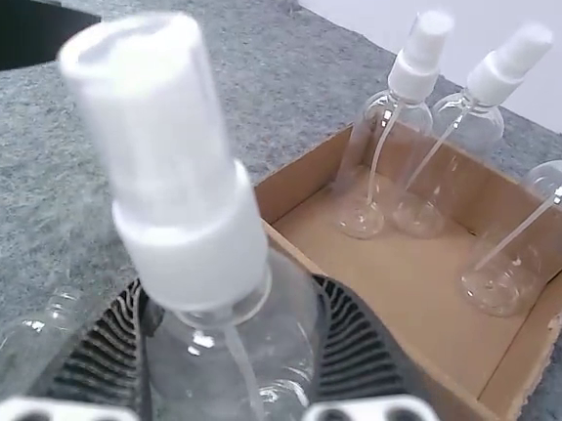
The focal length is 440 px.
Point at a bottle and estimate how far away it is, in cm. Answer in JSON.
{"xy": [467, 117], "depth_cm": 25.3}
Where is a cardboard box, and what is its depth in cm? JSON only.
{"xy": [482, 362], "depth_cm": 25.1}
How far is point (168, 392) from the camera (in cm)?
10.3
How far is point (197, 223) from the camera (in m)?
0.084
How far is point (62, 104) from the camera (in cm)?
37.8
